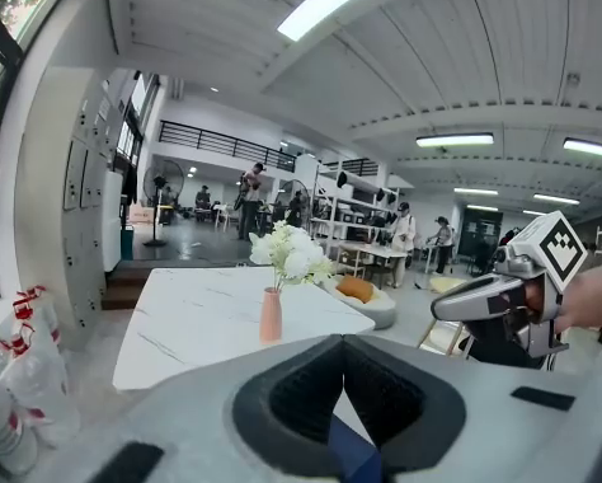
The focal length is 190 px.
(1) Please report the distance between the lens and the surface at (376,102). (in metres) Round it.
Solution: 2.3 metres
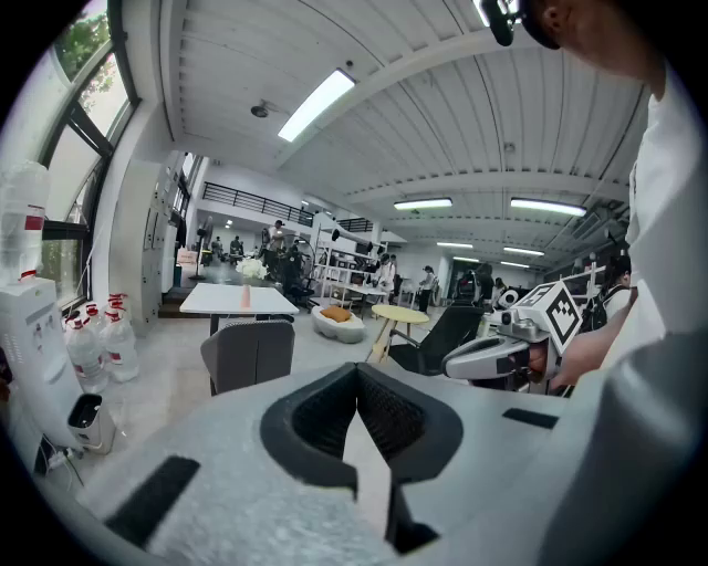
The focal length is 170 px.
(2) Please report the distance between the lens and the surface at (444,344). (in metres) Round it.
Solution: 1.0 metres
